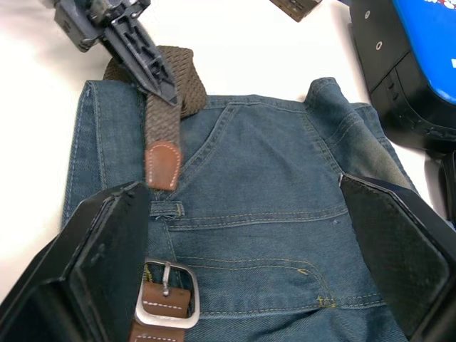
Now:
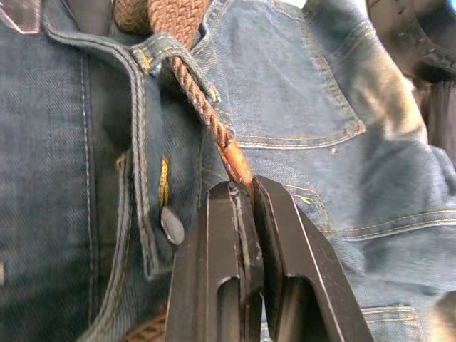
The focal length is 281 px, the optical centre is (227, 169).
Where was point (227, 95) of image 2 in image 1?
[236, 179]
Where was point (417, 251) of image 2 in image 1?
hidden
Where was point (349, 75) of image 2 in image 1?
[346, 155]
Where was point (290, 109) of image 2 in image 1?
[292, 187]
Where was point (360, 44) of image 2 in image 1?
[351, 130]
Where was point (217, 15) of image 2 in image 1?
[226, 121]
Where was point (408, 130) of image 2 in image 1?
hidden
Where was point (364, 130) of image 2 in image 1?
hidden
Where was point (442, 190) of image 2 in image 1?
hidden
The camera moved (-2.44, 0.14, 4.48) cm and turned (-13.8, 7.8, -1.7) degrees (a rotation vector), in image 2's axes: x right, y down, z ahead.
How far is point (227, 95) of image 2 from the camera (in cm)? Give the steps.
Match in image 1: (236, 179)
Lens distortion: small
Without the rotation = (236, 179) rotated by (13.8, -7.8, 1.7) degrees = (198, 110)
Parallax in x = 198 − 227 = -29 px
Pixels from centre = 198 − 227 = -29 px
Depth = (focal length × move right − pixels from centre × move ahead) / parallax = (281 × (-2.44) − (-29) × 4.48) / (-29) = (-685.64 − (-129.92)) / (-29) = -555.72 / (-29) = 19.2 cm
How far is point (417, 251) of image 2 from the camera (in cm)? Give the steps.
Match in image 1: hidden, so can't triangulate
Estimated depth ≈ 18.5 cm
